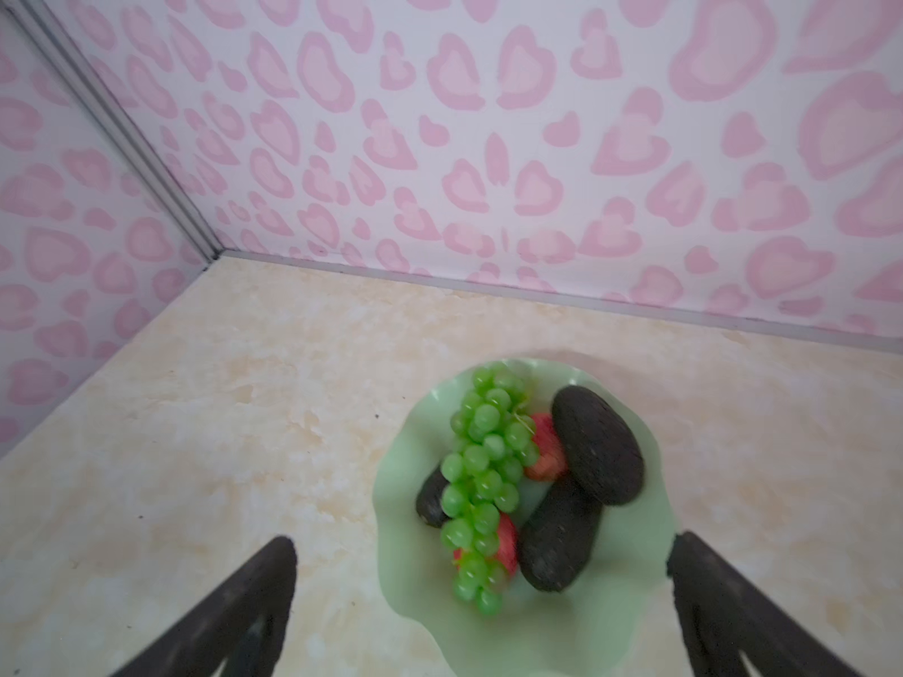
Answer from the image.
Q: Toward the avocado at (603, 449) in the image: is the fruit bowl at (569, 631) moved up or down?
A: up
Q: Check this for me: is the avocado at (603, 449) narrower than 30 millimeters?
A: No
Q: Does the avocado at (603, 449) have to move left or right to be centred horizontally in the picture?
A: left
